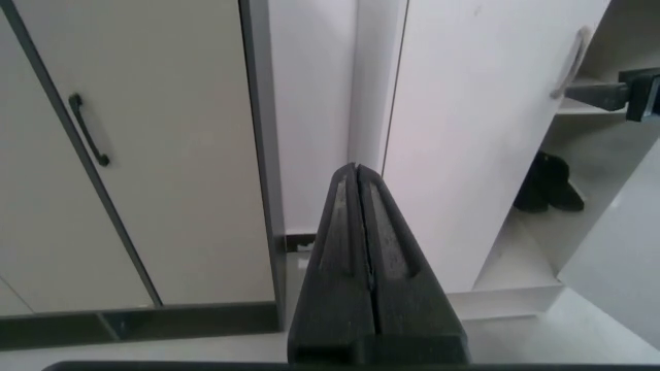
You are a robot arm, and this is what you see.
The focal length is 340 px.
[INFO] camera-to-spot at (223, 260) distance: 0.604 meters
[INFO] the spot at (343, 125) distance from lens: 0.746 meters
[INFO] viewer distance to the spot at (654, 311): 0.624 meters
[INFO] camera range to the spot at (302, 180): 0.830 meters
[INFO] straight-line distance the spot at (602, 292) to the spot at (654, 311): 0.079 meters
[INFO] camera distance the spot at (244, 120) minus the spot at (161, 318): -0.316 meters
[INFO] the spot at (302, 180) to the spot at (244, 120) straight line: 0.391 meters
